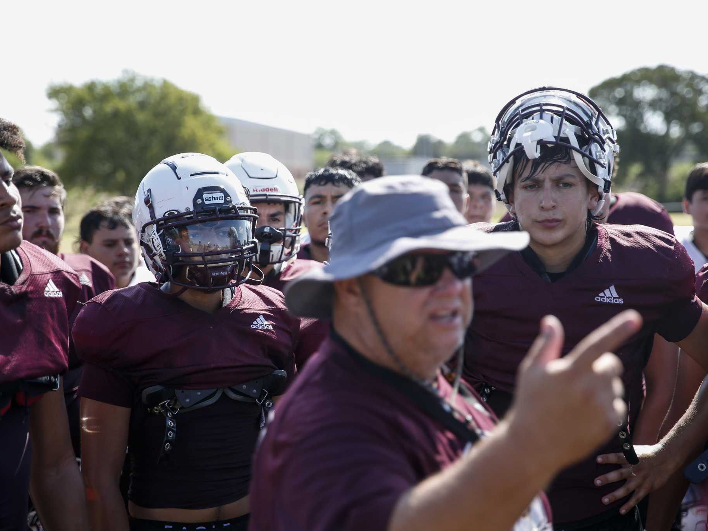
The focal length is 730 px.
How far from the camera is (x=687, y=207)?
6.49m

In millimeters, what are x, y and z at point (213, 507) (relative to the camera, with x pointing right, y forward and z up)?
(-567, 2929, -975)

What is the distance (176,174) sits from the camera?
3284 millimetres

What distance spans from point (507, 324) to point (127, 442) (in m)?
1.63

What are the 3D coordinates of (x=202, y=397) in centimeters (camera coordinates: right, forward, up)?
(-61, 292, -53)

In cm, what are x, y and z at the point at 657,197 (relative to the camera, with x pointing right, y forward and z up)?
(2039, 4890, 455)

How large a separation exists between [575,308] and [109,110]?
51606 millimetres

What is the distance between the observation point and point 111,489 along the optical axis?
9.41 feet

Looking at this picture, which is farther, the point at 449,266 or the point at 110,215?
the point at 110,215

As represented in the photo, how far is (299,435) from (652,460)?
2030 millimetres

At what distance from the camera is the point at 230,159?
444cm

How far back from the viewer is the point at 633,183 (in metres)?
54.6

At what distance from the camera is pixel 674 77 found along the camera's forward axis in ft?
197

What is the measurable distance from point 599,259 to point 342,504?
201 cm

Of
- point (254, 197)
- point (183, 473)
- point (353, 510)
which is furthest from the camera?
point (254, 197)

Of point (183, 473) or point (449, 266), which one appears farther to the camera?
point (183, 473)

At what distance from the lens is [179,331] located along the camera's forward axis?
296 centimetres

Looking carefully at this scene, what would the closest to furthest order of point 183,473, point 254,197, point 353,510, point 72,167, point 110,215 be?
point 353,510 → point 183,473 → point 254,197 → point 110,215 → point 72,167

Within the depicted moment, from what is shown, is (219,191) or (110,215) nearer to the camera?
(219,191)

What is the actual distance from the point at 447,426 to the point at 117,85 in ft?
180

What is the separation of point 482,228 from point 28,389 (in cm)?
204

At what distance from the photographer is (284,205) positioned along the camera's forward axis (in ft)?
14.1

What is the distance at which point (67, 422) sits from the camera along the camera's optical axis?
10.6 feet
